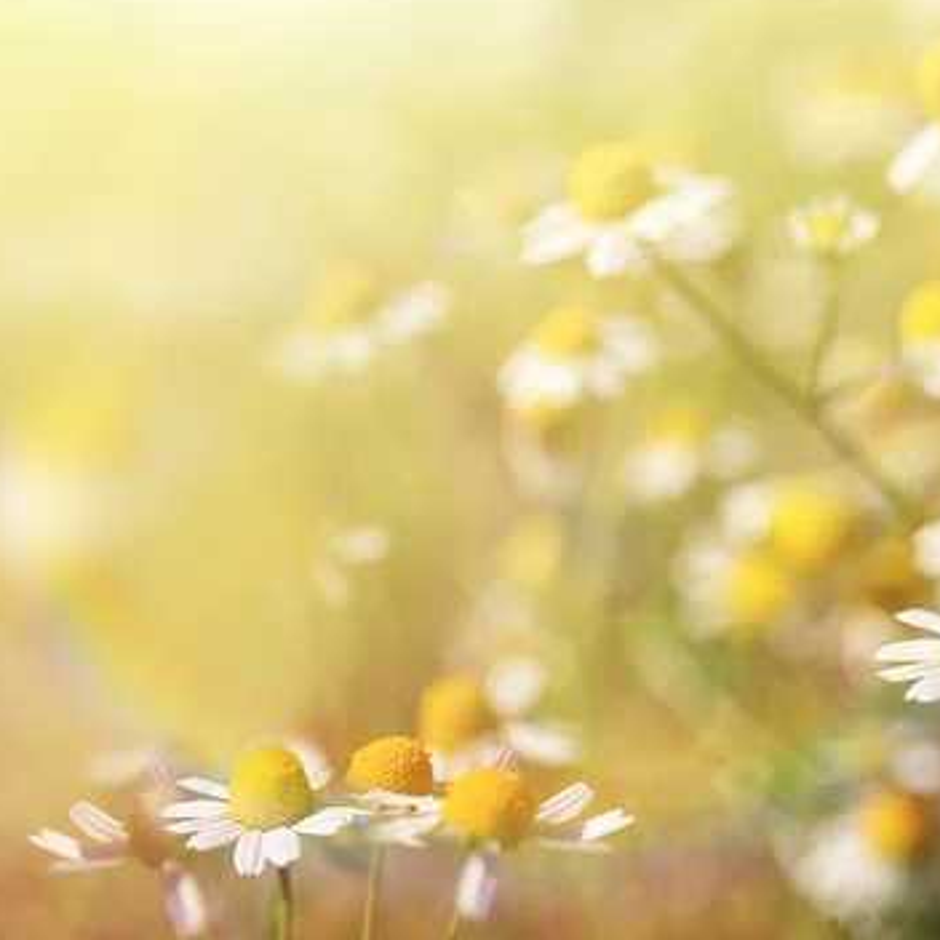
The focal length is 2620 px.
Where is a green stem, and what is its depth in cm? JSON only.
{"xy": [789, 393], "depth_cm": 26.0}
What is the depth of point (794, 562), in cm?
34.5
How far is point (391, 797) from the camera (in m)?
0.20
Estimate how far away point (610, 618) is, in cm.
35.2
